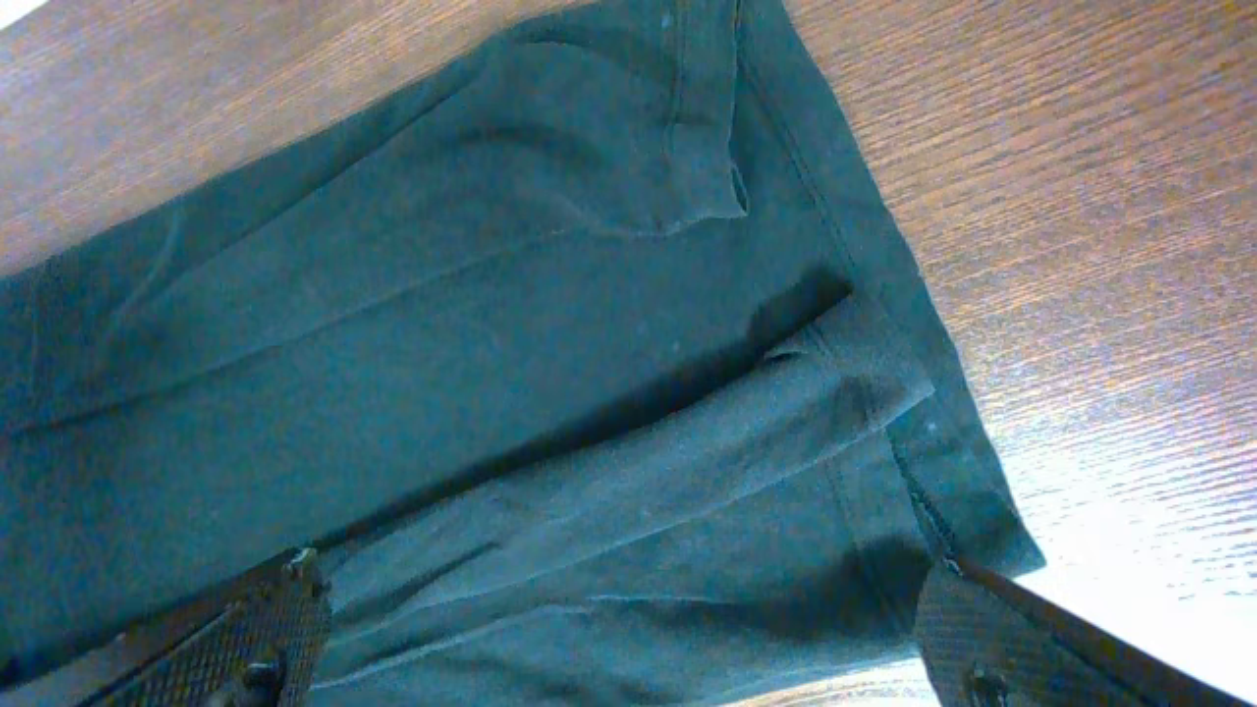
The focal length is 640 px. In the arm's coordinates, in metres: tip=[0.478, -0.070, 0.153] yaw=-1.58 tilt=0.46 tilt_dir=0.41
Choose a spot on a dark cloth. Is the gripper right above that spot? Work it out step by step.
Dark cloth: pixel (521, 350)
Where the gripper would land: (703, 435)
Gap right in the picture ~ -0.076 m
Gap up in the picture ~ 0.032 m
Picture right, in the arm's axes = (cos(yaw), sin(yaw)) = (cos(-1.58), sin(-1.58)) = (-0.009, -1.000)
Picture up, in the arm's axes = (-sin(yaw), cos(yaw)) = (1.000, -0.009)
Move = gap right * picture right + gap up * picture up = -0.076 * (-0.009, -1.000) + 0.032 * (1.000, -0.009) = (0.033, 0.076) m
New position = tip + move = (0.478, -0.070) + (0.033, 0.076) = (0.511, 0.006) m
Distance to move = sqrt(0.033**2 + 0.076**2) = 0.083 m
Lined up (within 0.02 m)? 0.083 >= 0.02, so no
